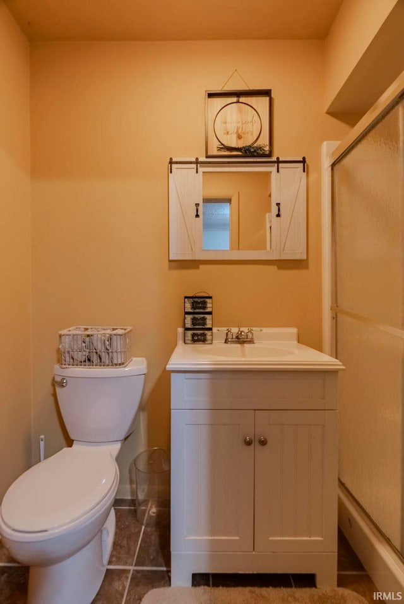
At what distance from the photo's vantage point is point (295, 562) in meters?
1.04

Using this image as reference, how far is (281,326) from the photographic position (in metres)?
1.53

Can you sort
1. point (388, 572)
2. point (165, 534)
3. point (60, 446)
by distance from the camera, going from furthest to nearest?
point (60, 446), point (165, 534), point (388, 572)

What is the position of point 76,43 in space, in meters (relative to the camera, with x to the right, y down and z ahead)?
(-0.67, -1.39, 1.50)

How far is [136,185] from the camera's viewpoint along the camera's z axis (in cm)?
151

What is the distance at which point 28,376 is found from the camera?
4.93ft

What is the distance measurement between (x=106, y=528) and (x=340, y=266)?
1.61m

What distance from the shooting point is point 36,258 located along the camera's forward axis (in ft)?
5.02

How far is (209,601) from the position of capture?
1.00m

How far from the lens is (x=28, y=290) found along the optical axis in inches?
59.5

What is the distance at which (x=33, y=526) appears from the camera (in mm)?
821

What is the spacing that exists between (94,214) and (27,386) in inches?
39.2

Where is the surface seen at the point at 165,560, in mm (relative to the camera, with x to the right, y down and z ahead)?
(-150, 1069, 1151)

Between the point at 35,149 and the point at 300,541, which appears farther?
the point at 35,149

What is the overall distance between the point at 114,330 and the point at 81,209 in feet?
2.27

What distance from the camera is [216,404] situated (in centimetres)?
105

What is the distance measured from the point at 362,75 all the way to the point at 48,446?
2.42m

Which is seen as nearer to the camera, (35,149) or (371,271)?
(371,271)

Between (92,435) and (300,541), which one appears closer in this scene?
(300,541)

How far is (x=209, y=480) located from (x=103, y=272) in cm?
112

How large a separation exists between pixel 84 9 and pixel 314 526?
2.46m

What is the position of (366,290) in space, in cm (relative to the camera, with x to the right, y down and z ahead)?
(72, -5, 121)

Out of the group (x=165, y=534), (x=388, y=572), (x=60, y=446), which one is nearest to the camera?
(x=388, y=572)
